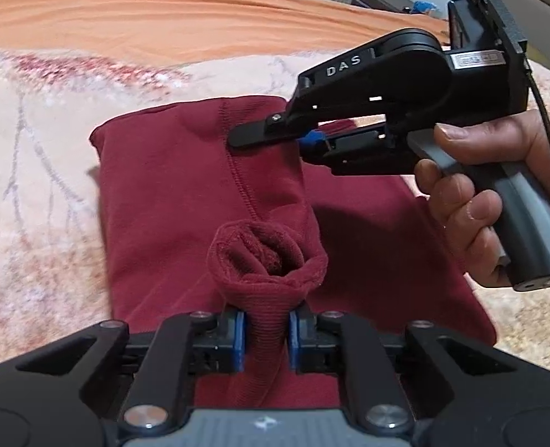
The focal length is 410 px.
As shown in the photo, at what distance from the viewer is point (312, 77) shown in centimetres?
23.2

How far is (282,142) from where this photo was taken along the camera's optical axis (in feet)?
0.871

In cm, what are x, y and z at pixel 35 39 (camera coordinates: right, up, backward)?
(-51.3, 38.6, -71.2)

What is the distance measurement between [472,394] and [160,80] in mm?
436

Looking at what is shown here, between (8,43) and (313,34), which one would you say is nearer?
(8,43)

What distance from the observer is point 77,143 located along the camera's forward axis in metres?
0.343

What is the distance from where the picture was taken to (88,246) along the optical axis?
0.288 m

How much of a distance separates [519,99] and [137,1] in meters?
1.048

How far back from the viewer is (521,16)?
140.4 centimetres

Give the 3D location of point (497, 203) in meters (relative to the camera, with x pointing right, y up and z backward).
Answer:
(0.119, 0.010, -0.199)

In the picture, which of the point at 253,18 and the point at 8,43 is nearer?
the point at 8,43

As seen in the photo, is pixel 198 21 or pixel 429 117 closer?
pixel 429 117

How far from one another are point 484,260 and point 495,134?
0.068 meters

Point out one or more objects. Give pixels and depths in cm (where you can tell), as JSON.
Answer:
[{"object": "orange sheet", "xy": [151, 13], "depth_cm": 91.4}, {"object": "dark red knit garment", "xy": [174, 201]}]

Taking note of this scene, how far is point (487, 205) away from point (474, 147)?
0.032m

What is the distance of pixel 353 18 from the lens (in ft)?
4.114

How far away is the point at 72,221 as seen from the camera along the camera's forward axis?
295 mm

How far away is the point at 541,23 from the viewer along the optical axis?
1325 mm
